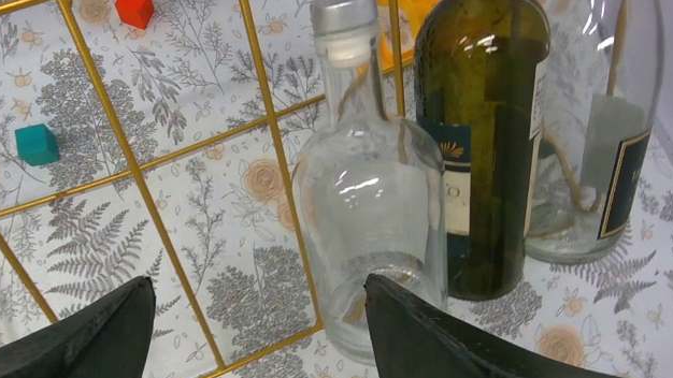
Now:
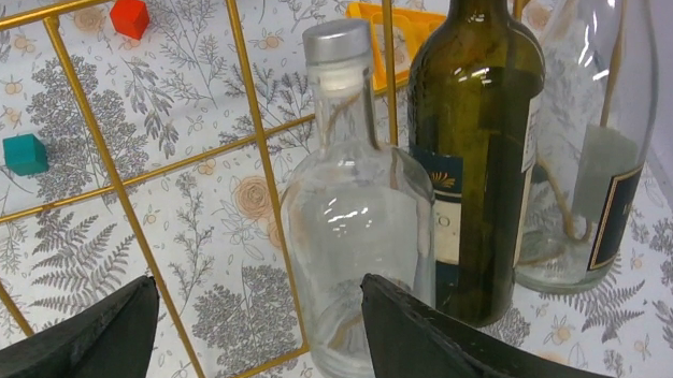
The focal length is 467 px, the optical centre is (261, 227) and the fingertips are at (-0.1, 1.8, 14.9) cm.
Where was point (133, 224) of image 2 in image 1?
[151, 208]
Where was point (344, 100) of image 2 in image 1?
[352, 70]
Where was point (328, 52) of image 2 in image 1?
[335, 21]
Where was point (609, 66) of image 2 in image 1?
[614, 32]
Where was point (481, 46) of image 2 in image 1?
[486, 15]
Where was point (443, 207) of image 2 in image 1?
[452, 178]
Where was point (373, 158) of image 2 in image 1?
[381, 131]
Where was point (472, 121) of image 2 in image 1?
[478, 98]
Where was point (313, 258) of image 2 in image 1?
[325, 234]
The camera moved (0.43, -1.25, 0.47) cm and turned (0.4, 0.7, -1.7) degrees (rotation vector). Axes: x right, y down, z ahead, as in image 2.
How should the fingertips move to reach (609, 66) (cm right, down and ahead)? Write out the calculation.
Match in image 1: (614, 32)
Lens distortion: small
With the camera's turn undone = (614, 32) rotated by (-0.4, -0.7, 1.7) degrees = (610, 48)
Disparity in y = 48 − 66 = -18 px
Pixels from centre = 48 − 227 = -179 px
Depth = (focal length × move down − pixels from centre × move ahead) ÷ disparity = (467 × (-1.25) − (-179) × 0.47) ÷ (-18) = (-583.75 − (-84.13)) ÷ (-18) = -499.62 ÷ (-18) = 27.8 cm
Right of the camera ≈ 21.0 cm
Down from the camera ≈ -9.8 cm
Offset = (right, down, depth) − fingertips = (21.0, -9.8, 27.8) − (-0.1, 1.8, 14.9) = (21.1, -11.6, 12.9) cm
Between the fingers? no
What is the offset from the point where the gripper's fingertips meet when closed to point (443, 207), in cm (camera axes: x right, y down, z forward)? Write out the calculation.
Match in image 1: (452, 178)
Lens distortion: small
With the camera's turn undone = (452, 178) rotated by (-0.4, -0.7, 1.7) degrees = (447, 187)
Disparity in y = 187 − 207 = -20 px
Pixels from centre = 187 − 227 = -40 px
Depth = (focal length × move down − pixels from centre × move ahead) ÷ disparity = (467 × (-1.25) − (-40) × 0.47) ÷ (-20) = (-583.75 − (-18.8)) ÷ (-20) = -564.95 ÷ (-20) = 28.2 cm
Right of the camera = (x − centre x) × depth ÷ focal length = (443 − 261) × 28.2 ÷ 467 = 11.0 cm
Down from the camera = (y − centre y) × depth ÷ focal length = (207 − 227) × 28.2 ÷ 467 = -1.2 cm
Offset = (right, down, depth) − fingertips = (11.0, -1.2, 28.2) − (-0.1, 1.8, 14.9) = (11.1, -3.0, 13.3) cm
Between the fingers? no
